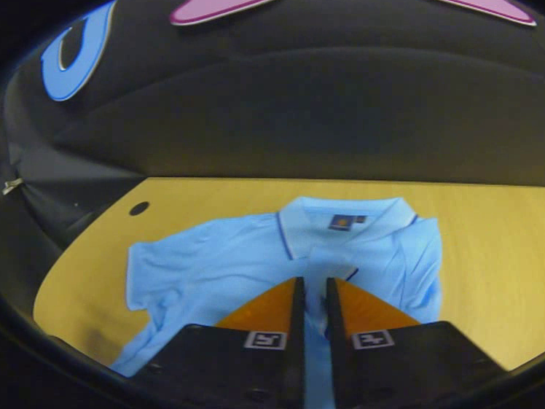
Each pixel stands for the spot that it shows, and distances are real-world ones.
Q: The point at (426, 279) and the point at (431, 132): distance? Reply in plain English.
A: The point at (431, 132) lies at a distance from the point at (426, 279) of about 8.6 inches.
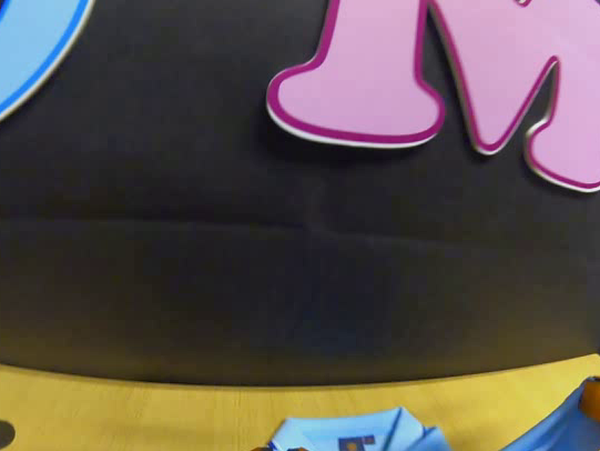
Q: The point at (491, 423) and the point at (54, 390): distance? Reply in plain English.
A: The point at (54, 390) lies at a distance from the point at (491, 423) of about 21.4 inches.
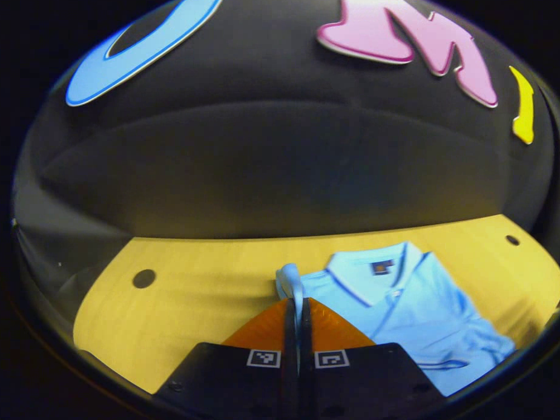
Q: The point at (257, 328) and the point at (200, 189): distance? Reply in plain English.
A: The point at (200, 189) lies at a distance from the point at (257, 328) of about 8.7 inches.
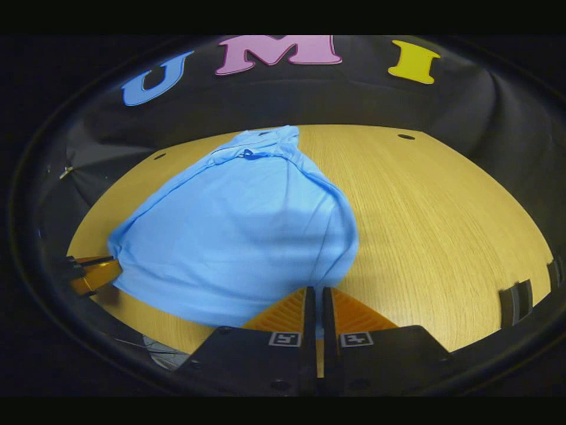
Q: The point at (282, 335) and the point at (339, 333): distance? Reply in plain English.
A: The point at (339, 333) lies at a distance from the point at (282, 335) of about 1.2 inches.
